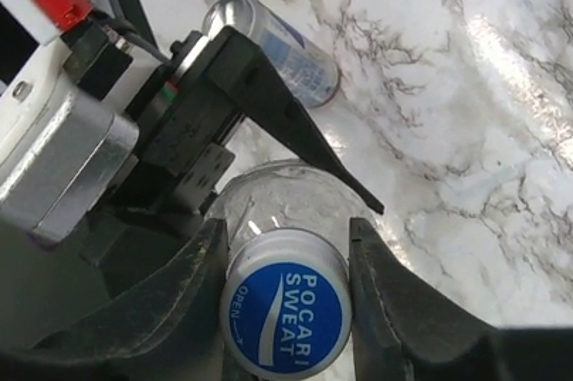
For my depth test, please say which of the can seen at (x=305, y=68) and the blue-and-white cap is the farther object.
The can.
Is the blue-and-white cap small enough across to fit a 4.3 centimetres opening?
Yes.
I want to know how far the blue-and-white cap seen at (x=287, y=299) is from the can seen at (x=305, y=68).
34.2 centimetres.
